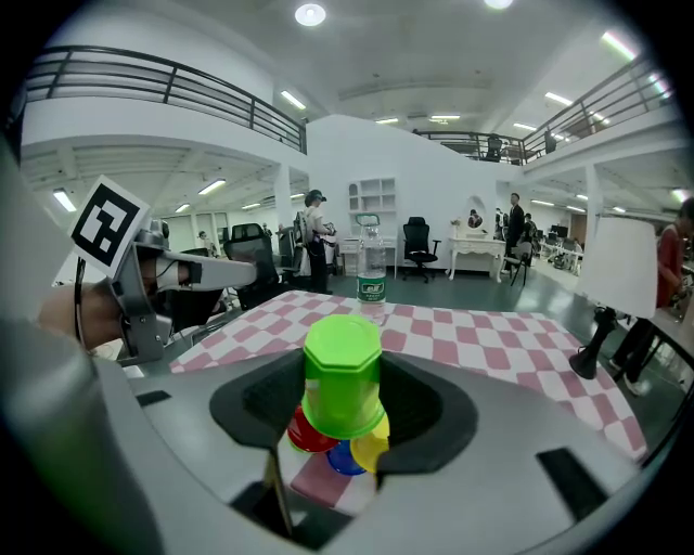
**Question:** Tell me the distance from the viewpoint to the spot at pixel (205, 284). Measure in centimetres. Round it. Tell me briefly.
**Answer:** It's 13cm away.

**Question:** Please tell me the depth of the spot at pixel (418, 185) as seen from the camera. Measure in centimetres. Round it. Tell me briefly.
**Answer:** Maybe 275cm.

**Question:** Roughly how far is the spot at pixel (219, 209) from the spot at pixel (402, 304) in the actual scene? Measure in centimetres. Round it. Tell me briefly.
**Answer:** The distance is about 643cm.

